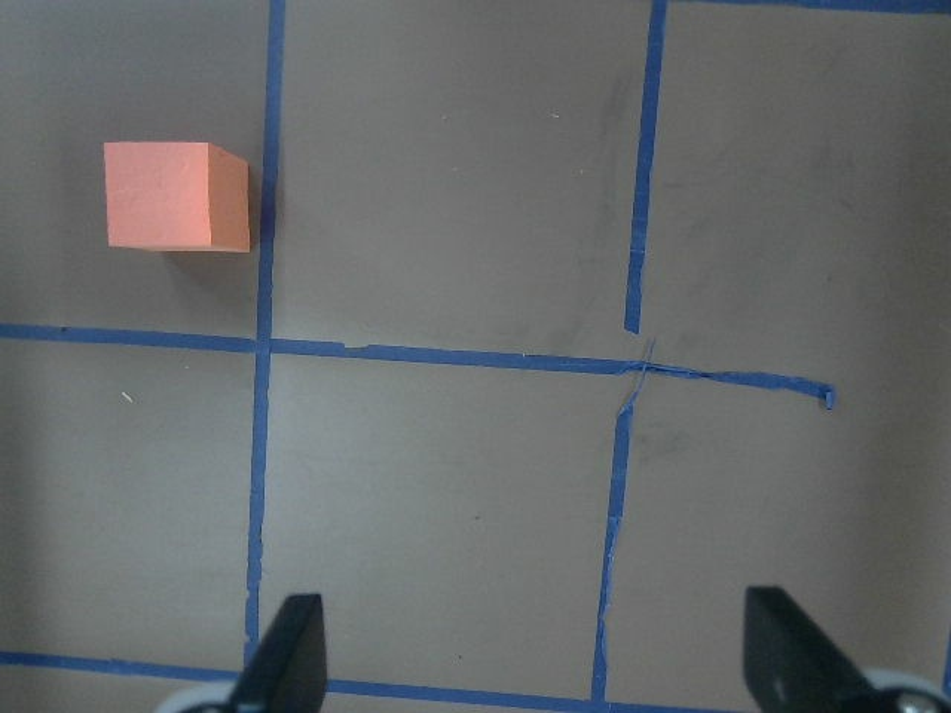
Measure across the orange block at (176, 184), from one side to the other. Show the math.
Actual size ≈ 6.0 cm
Opposite edges: (176, 143), (176, 250)
Size in pixels = 250 − 143 = 107 px
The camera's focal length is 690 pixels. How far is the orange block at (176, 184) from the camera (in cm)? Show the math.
Depth = focal length × actual size ÷ size in pixels = 690 × 6.0 ÷ 107 = 38.7 cm
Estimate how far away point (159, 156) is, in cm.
38.8
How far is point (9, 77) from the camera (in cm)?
44.5
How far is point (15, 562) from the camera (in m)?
0.478
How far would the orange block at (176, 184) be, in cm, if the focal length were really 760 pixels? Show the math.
Depth = focal length × actual size ÷ size in pixels = 760 × 6.0 ÷ 107 = 42.6 cm
